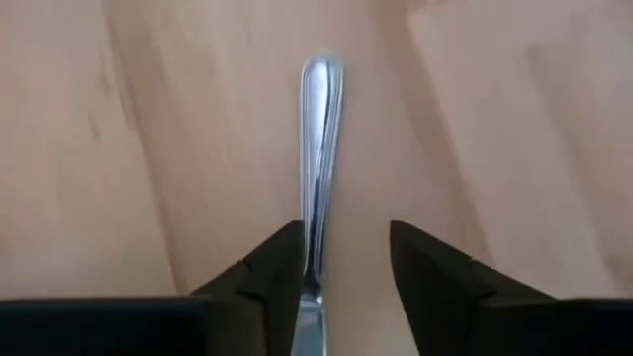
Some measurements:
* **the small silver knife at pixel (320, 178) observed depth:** 144 millimeters
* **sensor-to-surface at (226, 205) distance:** 147 millimeters
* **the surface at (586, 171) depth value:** 141 millimeters
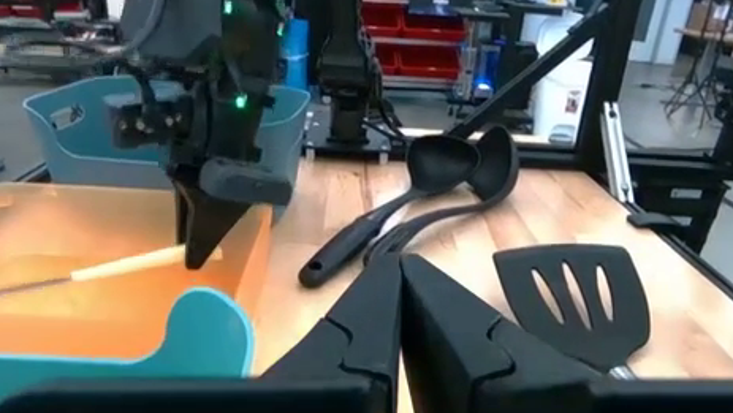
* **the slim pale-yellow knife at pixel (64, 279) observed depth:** 419 millimeters
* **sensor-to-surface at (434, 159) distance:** 690 millimeters
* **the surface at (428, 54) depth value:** 4006 millimeters
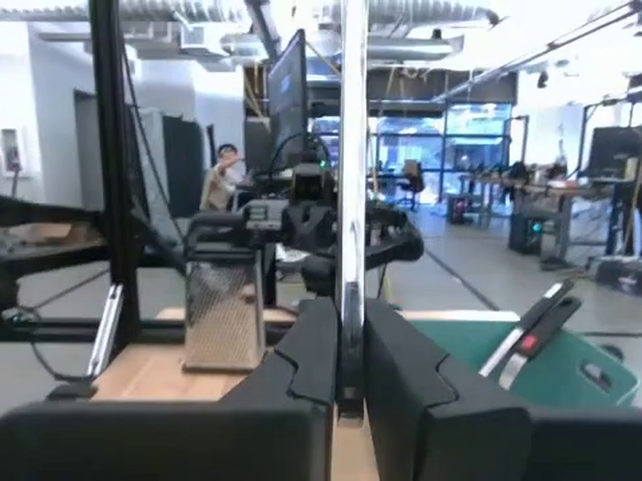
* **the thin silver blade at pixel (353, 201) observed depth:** 100 millimeters
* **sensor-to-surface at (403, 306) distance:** 3272 millimeters
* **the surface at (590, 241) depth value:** 4562 millimeters
